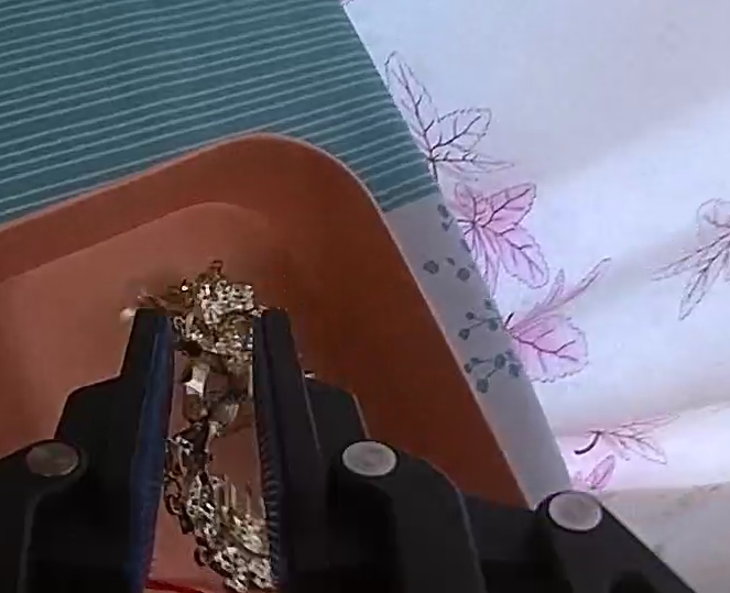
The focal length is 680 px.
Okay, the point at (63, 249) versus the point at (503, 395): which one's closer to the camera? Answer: the point at (63, 249)
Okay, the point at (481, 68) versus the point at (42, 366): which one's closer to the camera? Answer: the point at (42, 366)
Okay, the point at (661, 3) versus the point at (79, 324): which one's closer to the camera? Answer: the point at (79, 324)
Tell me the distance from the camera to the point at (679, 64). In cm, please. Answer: 27.2 centimeters
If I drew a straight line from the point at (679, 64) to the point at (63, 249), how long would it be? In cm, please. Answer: 26.4 centimeters
